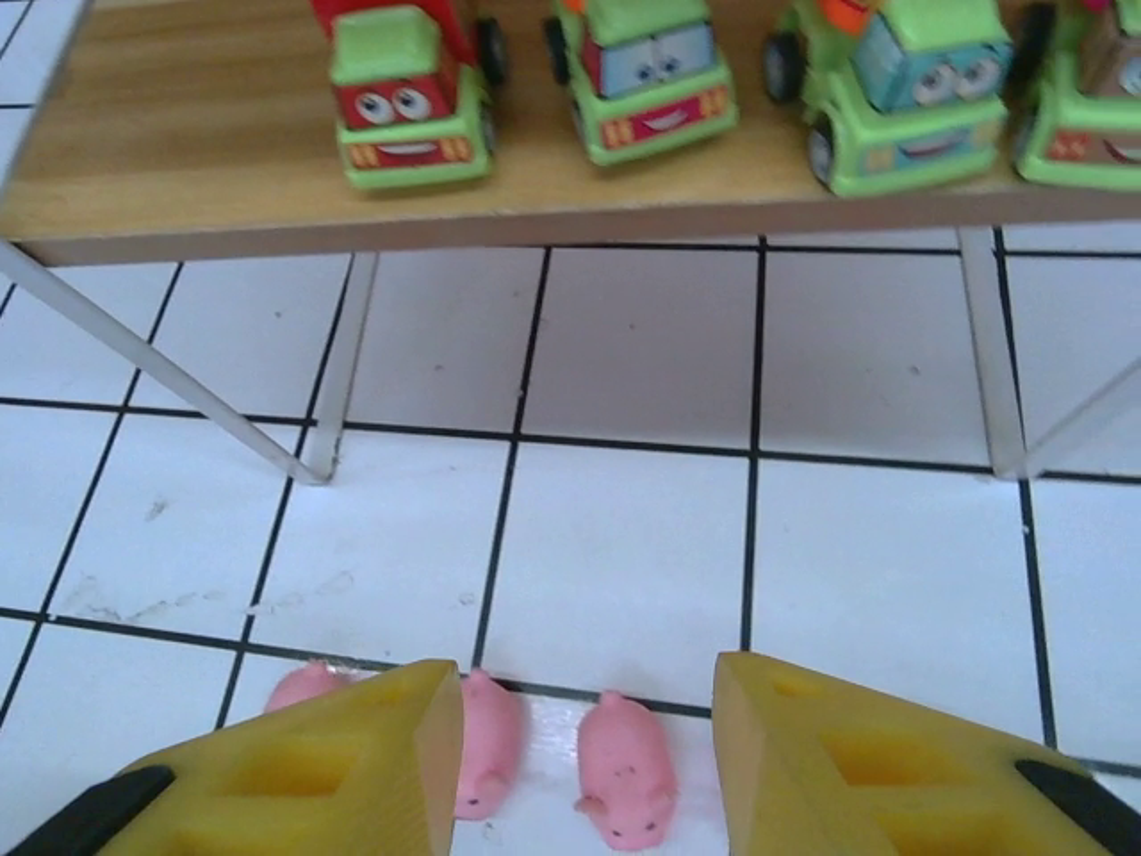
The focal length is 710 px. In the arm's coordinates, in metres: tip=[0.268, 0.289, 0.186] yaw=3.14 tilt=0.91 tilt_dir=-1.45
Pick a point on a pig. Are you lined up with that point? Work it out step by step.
Pig: at (628, 780)
Spot straight below the gripper: (663, 733)
Offset right in the image ~ -0.012 m
Offset up in the image ~ -0.014 m
Image right, in the arm's axes = (cos(yaw), sin(yaw)) = (cos(3.14), sin(3.14)) = (-1.000, 0.002)
Image up, in the arm's axes = (-sin(yaw), cos(yaw)) = (-0.002, -1.000)
Move = offset right * image right + offset up * image up = -0.012 * (-1.000, 0.002) + (-0.014) * (-0.002, -1.000) = (0.012, 0.014) m
Target = tip + move = (0.268, 0.289) + (0.012, 0.014) = (0.280, 0.303) m
Distance to move = sqrt(0.012**2 + 0.014**2) = 0.018 m
Lined up (within 0.02 m)? 0.018 < 0.02, so yes
